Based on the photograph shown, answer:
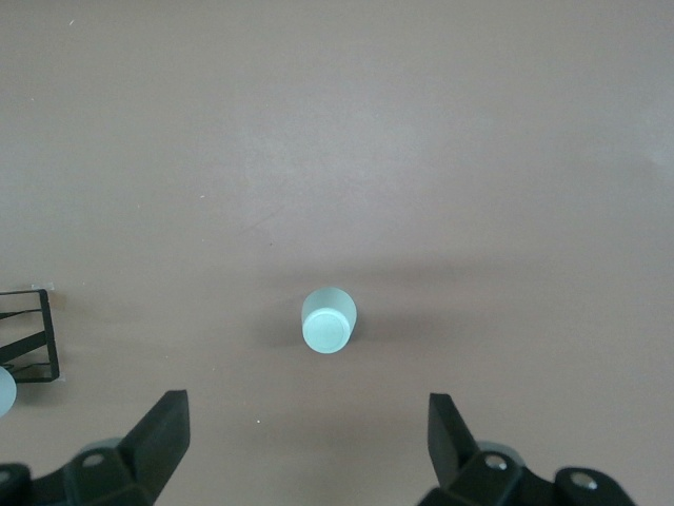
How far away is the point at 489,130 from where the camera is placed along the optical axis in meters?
0.53

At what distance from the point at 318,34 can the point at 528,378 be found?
1.791 feet

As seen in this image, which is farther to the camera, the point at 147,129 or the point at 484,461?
the point at 147,129

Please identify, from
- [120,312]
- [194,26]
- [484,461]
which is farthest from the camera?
[120,312]

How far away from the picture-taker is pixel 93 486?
97 millimetres

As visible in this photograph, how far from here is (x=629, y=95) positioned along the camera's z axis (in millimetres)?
522

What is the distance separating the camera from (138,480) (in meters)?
0.12

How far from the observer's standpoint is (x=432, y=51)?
51.8cm

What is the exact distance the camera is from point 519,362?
1.869 feet

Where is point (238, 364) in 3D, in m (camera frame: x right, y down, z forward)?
(-0.143, 0.155, 0.575)

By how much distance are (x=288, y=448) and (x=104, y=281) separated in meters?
0.35

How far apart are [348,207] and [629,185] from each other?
37.5 cm

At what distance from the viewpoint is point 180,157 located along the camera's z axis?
21.24 inches

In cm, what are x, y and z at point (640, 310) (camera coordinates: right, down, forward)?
(41.6, 7.7, 55.7)

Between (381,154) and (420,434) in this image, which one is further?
(420,434)

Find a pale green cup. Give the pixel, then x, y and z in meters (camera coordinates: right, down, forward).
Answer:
[328,322], at (-0.014, 0.079, 0.480)

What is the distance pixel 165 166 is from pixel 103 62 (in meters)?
0.15

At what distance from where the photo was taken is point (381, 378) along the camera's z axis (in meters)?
0.58
